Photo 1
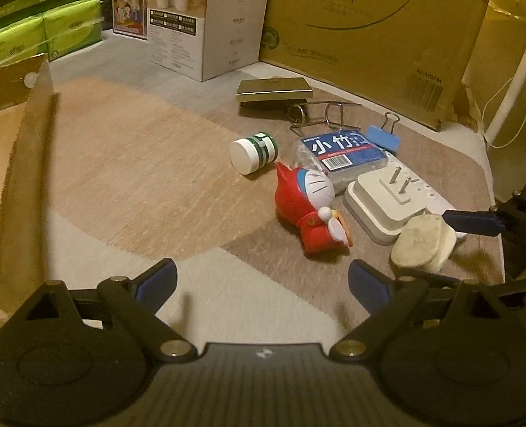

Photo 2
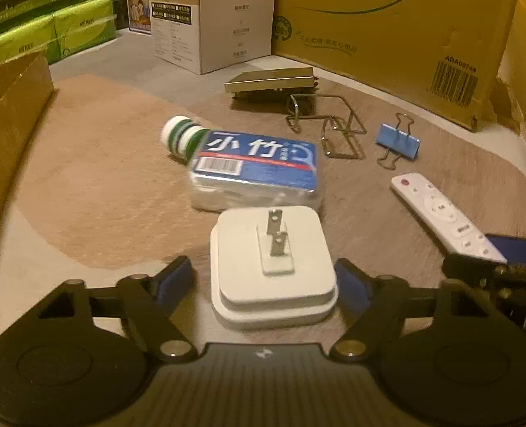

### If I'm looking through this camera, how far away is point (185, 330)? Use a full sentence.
Point (185, 330) has a depth from the camera of 14.2 centimetres.

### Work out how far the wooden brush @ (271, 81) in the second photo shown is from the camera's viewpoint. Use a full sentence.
Relative to the camera, the wooden brush @ (271, 81) in the second photo shown sits at a depth of 26.1 centimetres.

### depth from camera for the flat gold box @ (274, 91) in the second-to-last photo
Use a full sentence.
The flat gold box @ (274, 91) in the second-to-last photo sits 31.4 centimetres from the camera.

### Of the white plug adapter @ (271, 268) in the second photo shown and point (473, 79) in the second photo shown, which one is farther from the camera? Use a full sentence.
Of the two, point (473, 79) in the second photo shown and the white plug adapter @ (271, 268) in the second photo shown, the farther is point (473, 79) in the second photo shown.

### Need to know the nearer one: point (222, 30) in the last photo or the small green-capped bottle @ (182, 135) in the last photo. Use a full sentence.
The nearer to the camera, of point (222, 30) in the last photo and the small green-capped bottle @ (182, 135) in the last photo, is the small green-capped bottle @ (182, 135) in the last photo.

